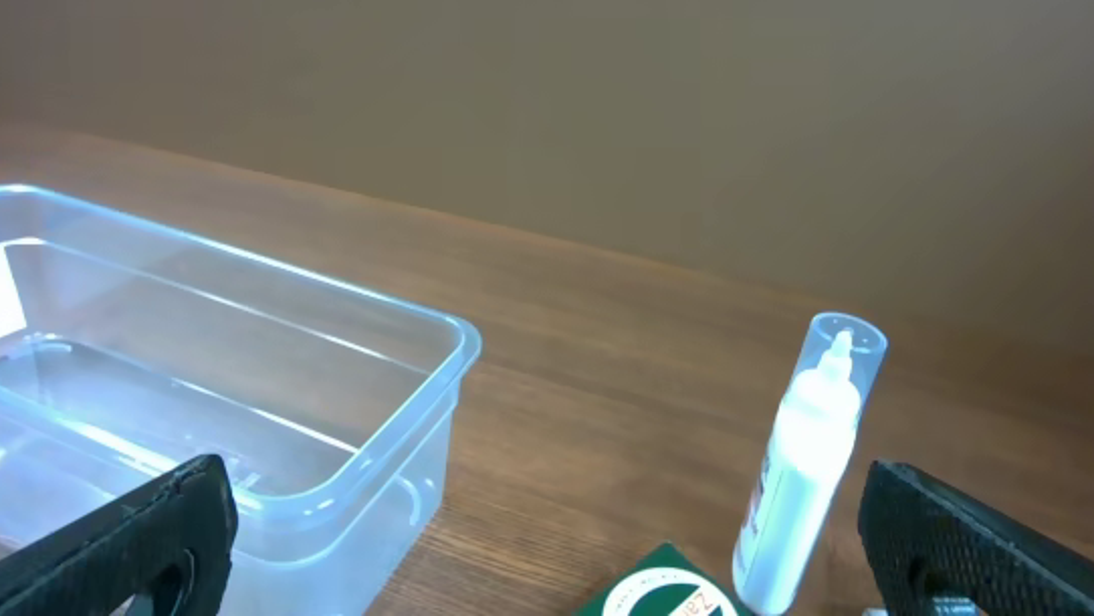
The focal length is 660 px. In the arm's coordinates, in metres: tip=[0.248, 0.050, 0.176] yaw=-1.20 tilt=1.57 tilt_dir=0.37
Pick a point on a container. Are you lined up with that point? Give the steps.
Container: pixel (138, 346)
Spot straight below the gripper: below the image
Offset right in the image ≈ -0.241 m
Offset up in the image ≈ 0.264 m
Image right, in the arm's axes = (cos(yaw), sin(yaw)) = (cos(-1.20), sin(-1.20)) = (0.362, -0.932)
Image up, in the arm's axes = (-sin(yaw), cos(yaw)) = (0.932, 0.362)
Move = offset right × image right + offset up × image up = -0.241 × (0.362, -0.932) + 0.264 × (0.932, 0.362) = (0.159, 0.320) m
Goal = tip + move = (0.248, 0.050) + (0.159, 0.320) = (0.407, 0.370) m
Length of the move = √(0.159² + 0.320²) = 0.357 m
Lined up (within 0.02 m)? 0.357 ≥ 0.02, so no
